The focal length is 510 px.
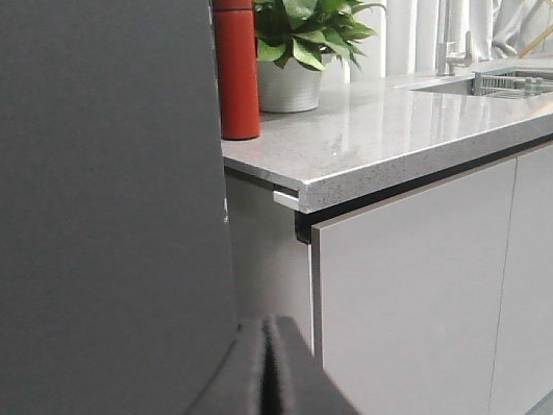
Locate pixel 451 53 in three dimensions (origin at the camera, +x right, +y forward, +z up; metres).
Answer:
(0.559, 1.657, 0.491)

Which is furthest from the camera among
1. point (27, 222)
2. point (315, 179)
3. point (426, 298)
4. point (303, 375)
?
point (426, 298)

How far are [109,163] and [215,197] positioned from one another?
0.108 m

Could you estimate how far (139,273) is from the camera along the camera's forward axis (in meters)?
0.455

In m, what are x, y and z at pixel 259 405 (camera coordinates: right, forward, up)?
(-0.003, 0.080, -0.031)

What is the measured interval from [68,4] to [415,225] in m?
0.604

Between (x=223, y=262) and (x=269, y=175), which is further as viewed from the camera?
(x=269, y=175)

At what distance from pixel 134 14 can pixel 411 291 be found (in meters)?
0.639

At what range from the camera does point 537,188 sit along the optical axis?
1.032m

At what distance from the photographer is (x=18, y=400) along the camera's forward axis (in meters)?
0.413

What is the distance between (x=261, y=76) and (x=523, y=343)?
839mm

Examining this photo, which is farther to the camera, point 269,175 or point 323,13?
point 323,13

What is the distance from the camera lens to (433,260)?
873 millimetres

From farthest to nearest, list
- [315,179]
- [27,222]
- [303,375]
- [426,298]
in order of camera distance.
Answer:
[426,298] > [315,179] > [27,222] > [303,375]

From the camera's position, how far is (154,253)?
0.467 metres

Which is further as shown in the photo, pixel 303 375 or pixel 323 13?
pixel 323 13

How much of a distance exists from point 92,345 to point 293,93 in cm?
79.2

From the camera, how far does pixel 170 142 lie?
44.4 centimetres

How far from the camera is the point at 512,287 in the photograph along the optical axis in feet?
3.531

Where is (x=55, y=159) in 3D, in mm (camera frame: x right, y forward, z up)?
(-168, 388, 37)

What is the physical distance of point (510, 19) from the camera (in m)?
2.102

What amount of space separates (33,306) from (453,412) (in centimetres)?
91.4

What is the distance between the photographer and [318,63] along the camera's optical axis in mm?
988
